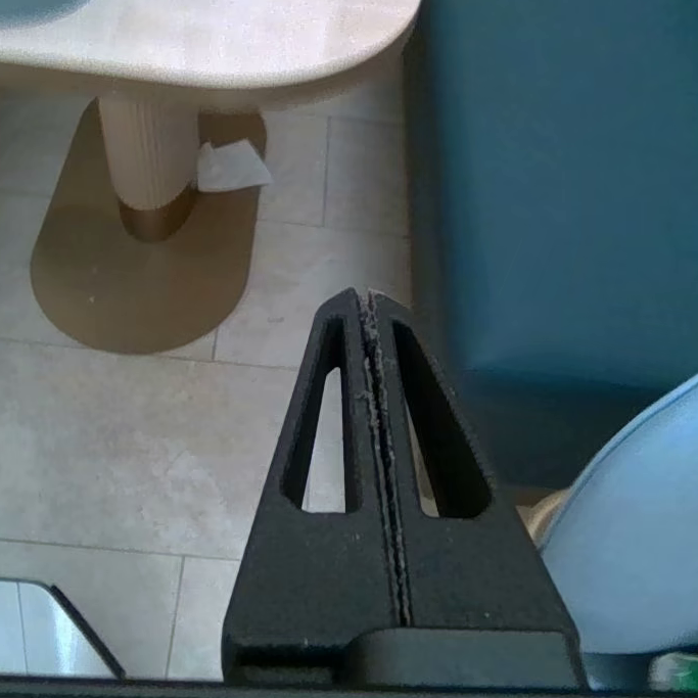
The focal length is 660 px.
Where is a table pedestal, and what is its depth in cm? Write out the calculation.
Location: (142, 250)
Edges: (47, 215), (253, 241)
Size in pixels = sqrt((253 - 47)^2 + (241 - 215)^2) = 208 px
True size: about 38.2 cm
Depth = focal length * true size / size in pixels = 660 * 38.2 / 208 = 121.2 cm
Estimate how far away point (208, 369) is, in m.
1.083
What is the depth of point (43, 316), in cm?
109.7
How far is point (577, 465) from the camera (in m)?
0.841
